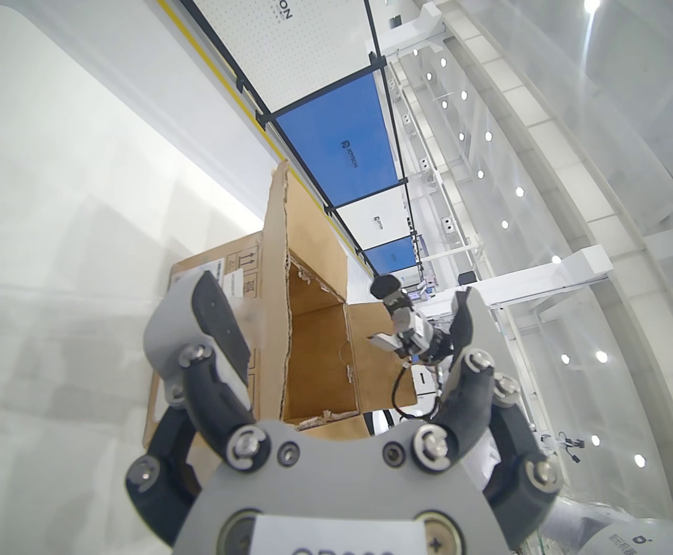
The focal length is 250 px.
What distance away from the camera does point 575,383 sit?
482.7 centimetres

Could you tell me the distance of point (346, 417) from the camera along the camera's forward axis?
0.411 metres

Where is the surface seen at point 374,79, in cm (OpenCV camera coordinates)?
(26.3, -164.2, 201.4)

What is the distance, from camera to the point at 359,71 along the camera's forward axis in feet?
6.366

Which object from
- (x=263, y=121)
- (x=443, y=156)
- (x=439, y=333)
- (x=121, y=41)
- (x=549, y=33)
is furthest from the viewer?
(x=443, y=156)

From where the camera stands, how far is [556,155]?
4.263 m

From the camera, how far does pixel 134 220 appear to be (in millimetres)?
322

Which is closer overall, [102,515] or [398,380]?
[102,515]

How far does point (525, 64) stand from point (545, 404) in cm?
700.1

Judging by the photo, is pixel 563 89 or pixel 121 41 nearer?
pixel 121 41

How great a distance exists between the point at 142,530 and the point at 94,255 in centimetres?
29.7

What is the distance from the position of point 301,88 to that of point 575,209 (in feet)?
15.560

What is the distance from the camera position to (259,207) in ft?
6.202

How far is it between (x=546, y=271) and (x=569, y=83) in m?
3.297

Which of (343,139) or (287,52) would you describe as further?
(343,139)

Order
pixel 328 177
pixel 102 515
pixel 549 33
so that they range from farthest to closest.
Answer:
pixel 549 33
pixel 328 177
pixel 102 515

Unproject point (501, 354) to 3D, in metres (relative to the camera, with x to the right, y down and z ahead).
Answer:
(0.055, 0.027, 0.086)

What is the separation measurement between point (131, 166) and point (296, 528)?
452 mm

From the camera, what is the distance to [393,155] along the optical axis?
2.719 metres

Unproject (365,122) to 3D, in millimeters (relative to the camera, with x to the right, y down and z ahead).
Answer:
(220, -1473, 2351)

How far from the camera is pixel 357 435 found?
39.9 cm

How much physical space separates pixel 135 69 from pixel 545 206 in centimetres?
606.0

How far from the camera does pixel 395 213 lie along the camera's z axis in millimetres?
3575
